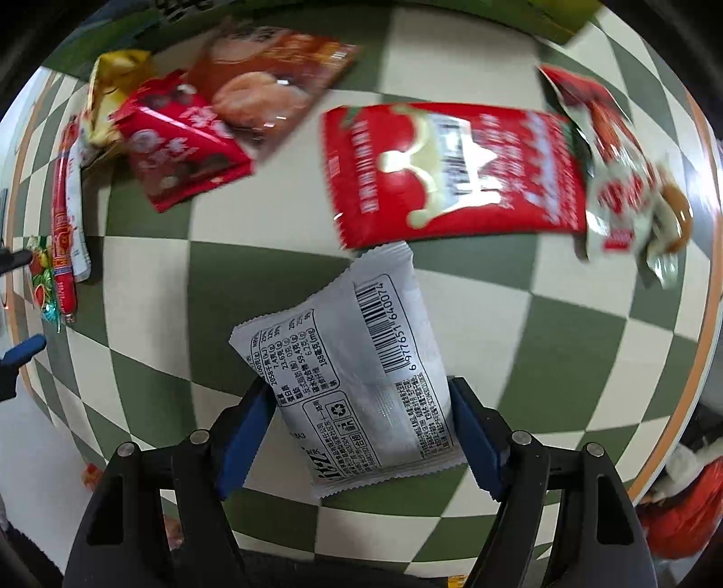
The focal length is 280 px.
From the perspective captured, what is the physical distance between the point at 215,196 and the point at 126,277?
0.079 metres

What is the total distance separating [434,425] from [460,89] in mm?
150

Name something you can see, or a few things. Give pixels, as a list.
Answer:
- white snack bag [362, 385]

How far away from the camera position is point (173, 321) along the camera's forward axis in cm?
12.9

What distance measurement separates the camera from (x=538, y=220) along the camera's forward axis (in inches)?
4.02

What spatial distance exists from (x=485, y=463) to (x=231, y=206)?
145 mm

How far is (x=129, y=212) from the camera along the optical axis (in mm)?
116

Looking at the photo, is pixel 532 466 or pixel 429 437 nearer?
pixel 532 466

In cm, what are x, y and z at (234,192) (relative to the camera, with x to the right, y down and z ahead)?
(-5.9, -5.4, 11.4)

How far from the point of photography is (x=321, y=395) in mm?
98

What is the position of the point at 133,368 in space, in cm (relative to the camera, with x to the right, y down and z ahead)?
(-15.0, 4.1, 13.6)

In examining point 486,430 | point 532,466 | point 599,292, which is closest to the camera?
point 532,466

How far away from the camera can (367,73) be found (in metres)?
0.097

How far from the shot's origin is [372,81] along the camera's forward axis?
99mm

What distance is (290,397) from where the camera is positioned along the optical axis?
100 millimetres

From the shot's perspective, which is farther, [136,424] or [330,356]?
[136,424]

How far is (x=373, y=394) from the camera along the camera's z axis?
96 mm
